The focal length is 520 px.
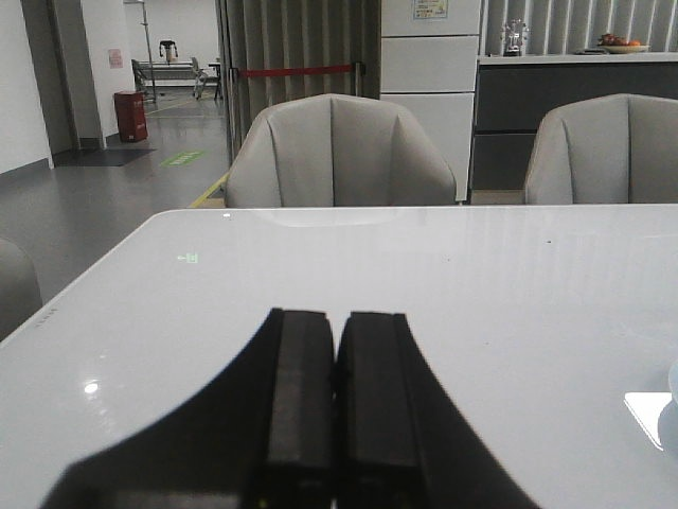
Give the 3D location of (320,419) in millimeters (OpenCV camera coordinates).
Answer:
(-3, 29, 79)

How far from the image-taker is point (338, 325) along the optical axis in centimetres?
52.8

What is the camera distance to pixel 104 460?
2.62 inches

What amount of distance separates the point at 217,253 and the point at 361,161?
0.51 meters

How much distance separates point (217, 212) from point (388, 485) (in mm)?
868

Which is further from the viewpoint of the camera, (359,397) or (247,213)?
(247,213)

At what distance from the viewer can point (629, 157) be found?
1054 mm

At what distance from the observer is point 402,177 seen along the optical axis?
1.12m

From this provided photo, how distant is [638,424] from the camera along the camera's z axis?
0.38 metres

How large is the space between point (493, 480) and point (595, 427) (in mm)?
369

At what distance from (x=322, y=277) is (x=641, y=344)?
34.2 centimetres

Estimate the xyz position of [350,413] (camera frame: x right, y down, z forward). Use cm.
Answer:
(0.2, 2.8, 8.0)

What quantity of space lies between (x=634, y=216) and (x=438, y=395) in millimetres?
857

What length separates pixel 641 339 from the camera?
0.49 meters

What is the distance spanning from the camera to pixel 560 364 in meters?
0.45

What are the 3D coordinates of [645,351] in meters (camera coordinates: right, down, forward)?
(0.274, 0.108, 0.469)

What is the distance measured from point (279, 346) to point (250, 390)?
16mm

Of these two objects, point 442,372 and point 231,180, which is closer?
point 442,372

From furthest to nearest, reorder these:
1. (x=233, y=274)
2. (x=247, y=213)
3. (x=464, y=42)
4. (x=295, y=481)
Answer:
(x=464, y=42), (x=247, y=213), (x=233, y=274), (x=295, y=481)

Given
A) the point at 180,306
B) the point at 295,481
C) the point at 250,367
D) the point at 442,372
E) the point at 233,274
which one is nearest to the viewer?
the point at 295,481

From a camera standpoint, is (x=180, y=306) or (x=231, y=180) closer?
(x=180, y=306)

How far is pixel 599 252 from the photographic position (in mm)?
685

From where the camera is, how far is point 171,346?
1.645ft
